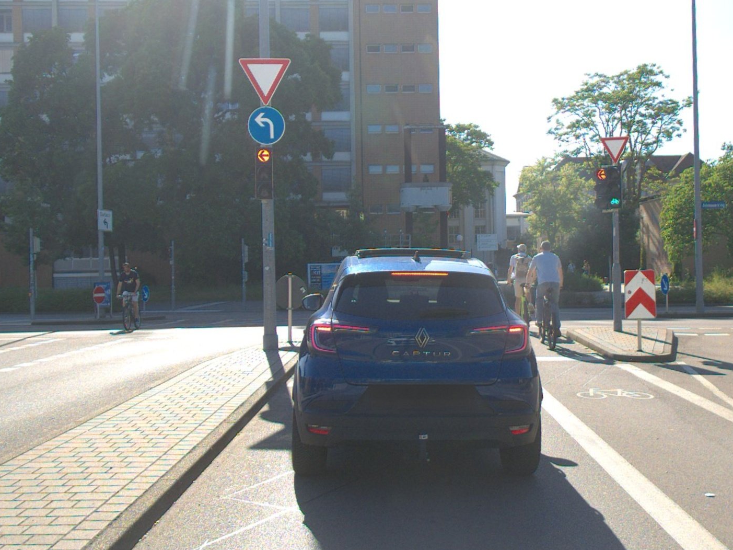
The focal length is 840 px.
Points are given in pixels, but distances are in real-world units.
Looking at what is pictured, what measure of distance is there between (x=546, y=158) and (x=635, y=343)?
59.4m

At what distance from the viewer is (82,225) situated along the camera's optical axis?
5248 centimetres

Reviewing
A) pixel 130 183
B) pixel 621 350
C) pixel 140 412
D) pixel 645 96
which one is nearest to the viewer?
pixel 140 412

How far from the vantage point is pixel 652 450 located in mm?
6944

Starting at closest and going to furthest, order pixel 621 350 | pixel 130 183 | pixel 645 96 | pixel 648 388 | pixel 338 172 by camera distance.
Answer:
pixel 648 388 → pixel 621 350 → pixel 130 183 → pixel 645 96 → pixel 338 172

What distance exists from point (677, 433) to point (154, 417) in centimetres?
475

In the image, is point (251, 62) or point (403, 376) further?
point (251, 62)

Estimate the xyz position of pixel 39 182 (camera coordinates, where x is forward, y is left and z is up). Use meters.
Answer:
(47.97, 18.09, 4.91)

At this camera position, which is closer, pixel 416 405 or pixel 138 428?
pixel 416 405

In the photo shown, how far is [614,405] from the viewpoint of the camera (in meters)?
8.93

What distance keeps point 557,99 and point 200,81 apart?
94.8 feet

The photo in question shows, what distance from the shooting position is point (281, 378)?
412 inches

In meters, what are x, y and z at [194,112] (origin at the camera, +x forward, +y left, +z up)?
(51.07, 10.26, 9.25)

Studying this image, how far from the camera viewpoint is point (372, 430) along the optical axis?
18.3ft

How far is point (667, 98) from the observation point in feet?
223

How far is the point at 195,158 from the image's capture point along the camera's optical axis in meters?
50.5

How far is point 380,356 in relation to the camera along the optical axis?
5.64m

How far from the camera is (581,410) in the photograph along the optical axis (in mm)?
8715

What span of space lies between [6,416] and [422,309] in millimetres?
5311

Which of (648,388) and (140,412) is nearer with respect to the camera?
(140,412)

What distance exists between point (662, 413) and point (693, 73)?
19007 millimetres

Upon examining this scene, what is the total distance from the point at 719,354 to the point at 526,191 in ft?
217

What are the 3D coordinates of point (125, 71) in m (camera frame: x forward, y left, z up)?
(53.04, 14.91, 12.00)
